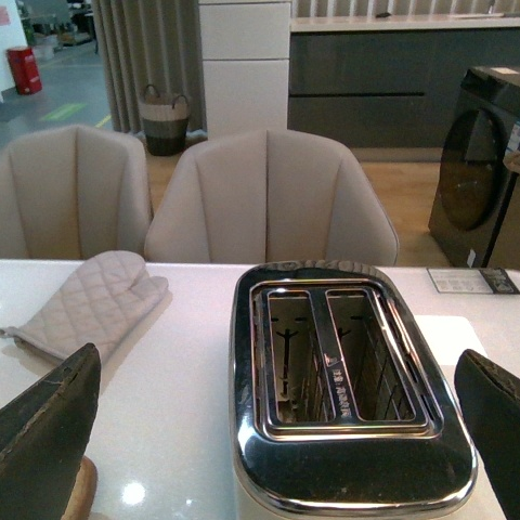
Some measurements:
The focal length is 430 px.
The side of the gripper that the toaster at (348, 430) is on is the right.
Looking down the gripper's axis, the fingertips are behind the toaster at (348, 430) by 107mm.
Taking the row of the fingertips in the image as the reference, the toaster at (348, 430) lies below it.
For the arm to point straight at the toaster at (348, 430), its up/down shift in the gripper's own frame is 157mm down.
